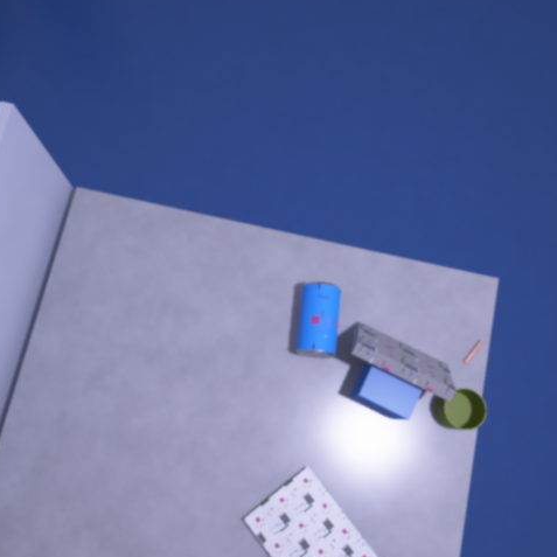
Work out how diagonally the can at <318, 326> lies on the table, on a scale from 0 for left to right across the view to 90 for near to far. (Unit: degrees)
around 84 degrees
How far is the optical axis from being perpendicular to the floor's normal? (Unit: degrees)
around 75 degrees
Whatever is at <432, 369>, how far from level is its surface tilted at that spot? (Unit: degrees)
around 60 degrees
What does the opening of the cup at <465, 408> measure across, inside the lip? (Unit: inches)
around 2.6 inches
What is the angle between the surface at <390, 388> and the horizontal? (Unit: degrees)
around 0 degrees
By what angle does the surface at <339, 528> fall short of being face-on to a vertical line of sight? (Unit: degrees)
around 0 degrees
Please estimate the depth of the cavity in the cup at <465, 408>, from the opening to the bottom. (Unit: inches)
around 2.0 inches
